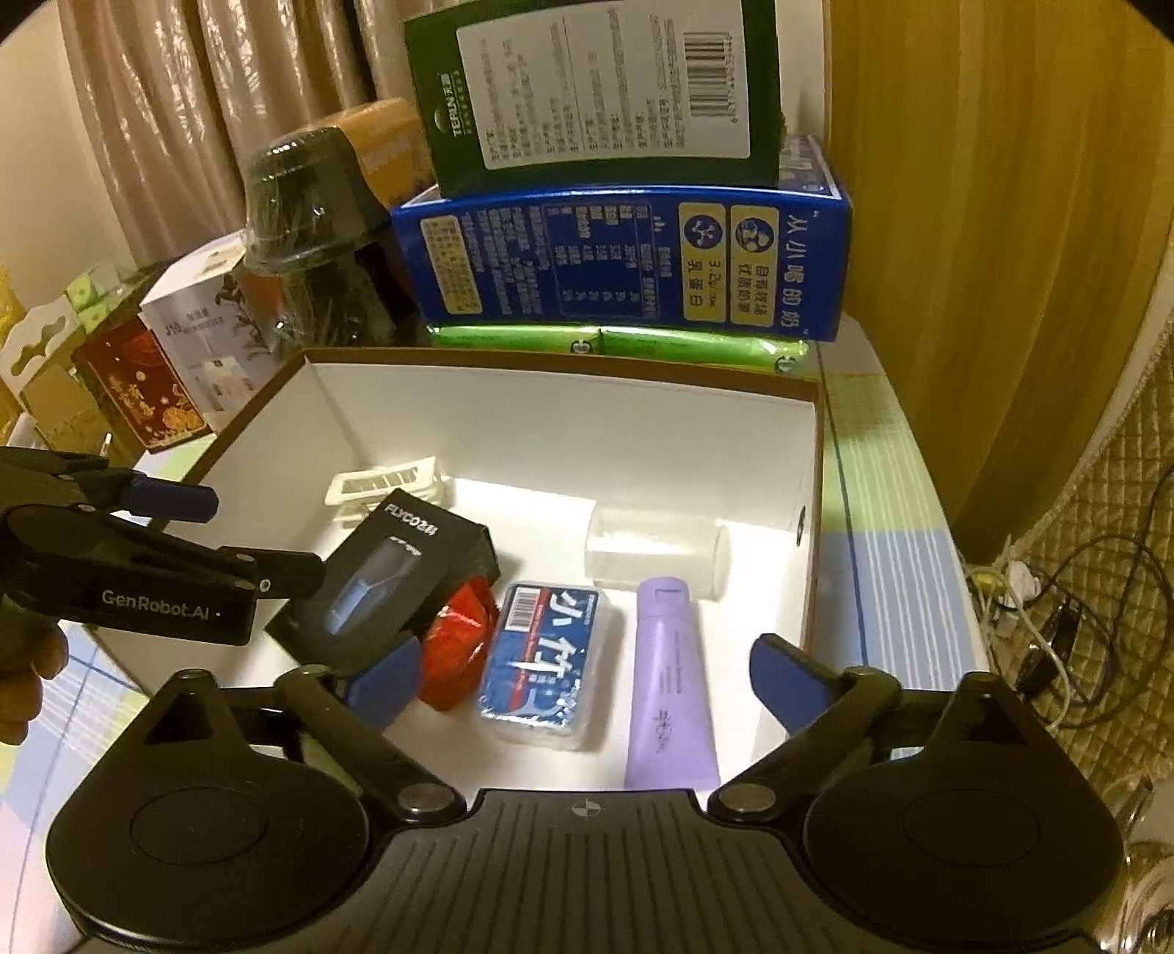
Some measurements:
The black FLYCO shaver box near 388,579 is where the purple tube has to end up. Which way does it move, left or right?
left
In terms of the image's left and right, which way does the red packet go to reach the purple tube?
right
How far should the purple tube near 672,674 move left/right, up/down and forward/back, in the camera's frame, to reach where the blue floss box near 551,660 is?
left by 5.9 centimeters, up by 0.7 centimeters, forward by 0.2 centimeters
